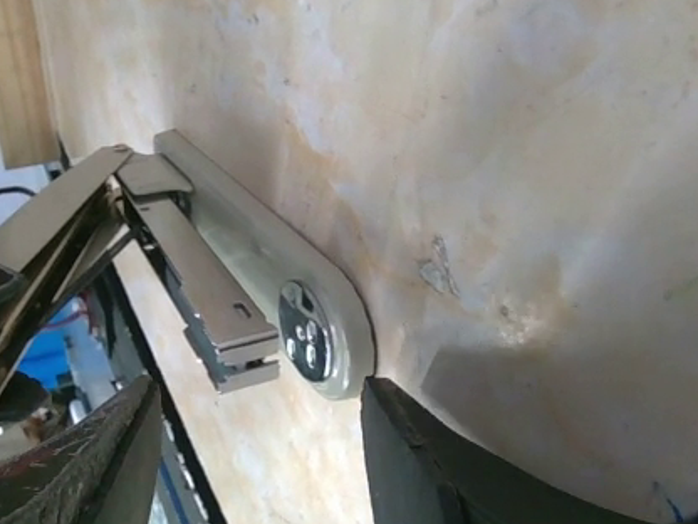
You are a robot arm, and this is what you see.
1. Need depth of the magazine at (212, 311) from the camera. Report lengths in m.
0.162 meters, roughly.
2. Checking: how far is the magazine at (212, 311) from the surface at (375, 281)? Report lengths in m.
I get 0.041 meters.
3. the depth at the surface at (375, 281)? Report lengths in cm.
15.5 centimeters from the camera.
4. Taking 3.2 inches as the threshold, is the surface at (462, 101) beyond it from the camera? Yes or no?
yes
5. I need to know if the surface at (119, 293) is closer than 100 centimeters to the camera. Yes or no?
yes
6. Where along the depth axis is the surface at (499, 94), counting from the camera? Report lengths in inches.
The camera is 4.3 inches from the surface at (499, 94).
